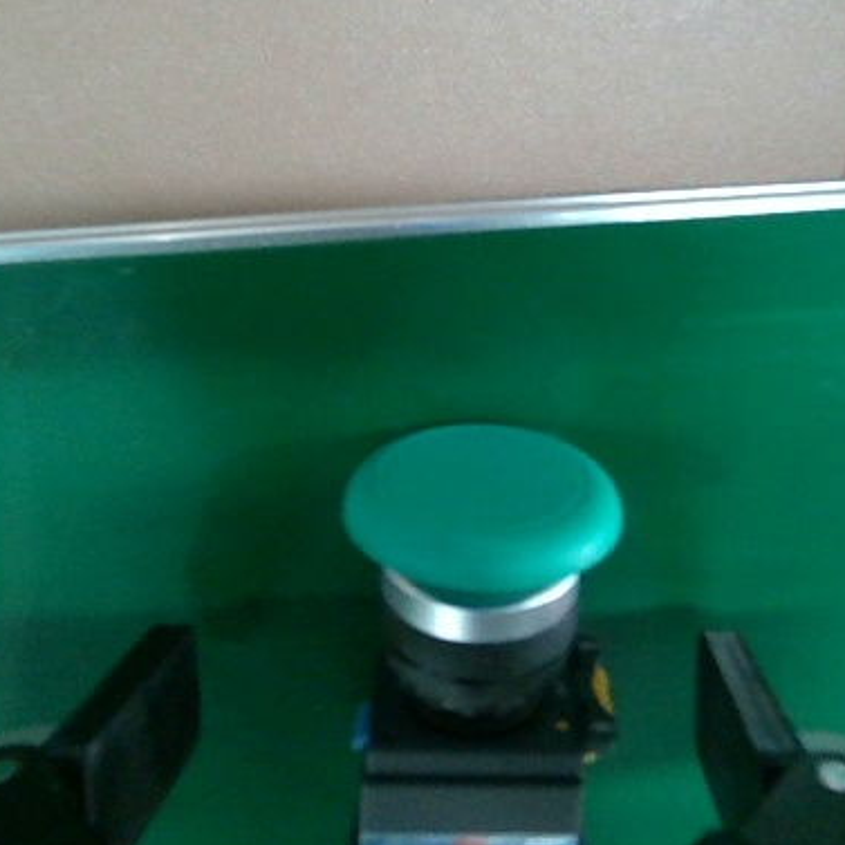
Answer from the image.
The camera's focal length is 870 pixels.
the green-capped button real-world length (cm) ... 4
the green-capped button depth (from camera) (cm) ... 13
